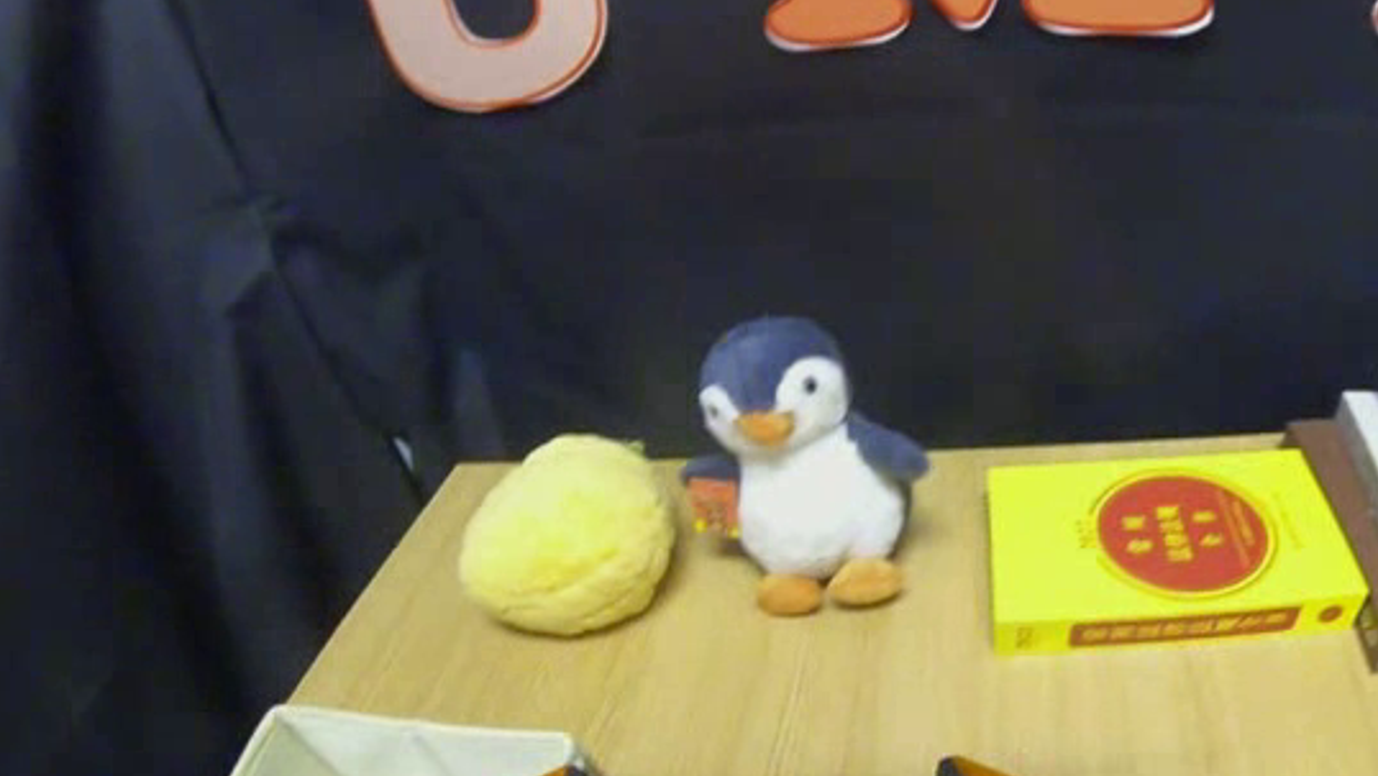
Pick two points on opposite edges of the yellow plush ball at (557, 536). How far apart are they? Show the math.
True size ≈ 15.5 cm
Edge pixels: (462, 536), (677, 536)
Size in pixels = 677 − 462 = 215 px
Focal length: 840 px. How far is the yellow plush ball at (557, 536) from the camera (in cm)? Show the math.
Depth = focal length × true size / size in pixels = 840 × 15.5 / 215 = 60.6 cm
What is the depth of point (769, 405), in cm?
53.1
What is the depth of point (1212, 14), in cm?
49.9
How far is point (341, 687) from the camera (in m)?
0.608
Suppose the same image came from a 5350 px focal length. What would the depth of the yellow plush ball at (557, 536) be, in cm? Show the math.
Depth = focal length × true size / size in pixels = 5350 × 15.5 / 215 = 385.7 cm
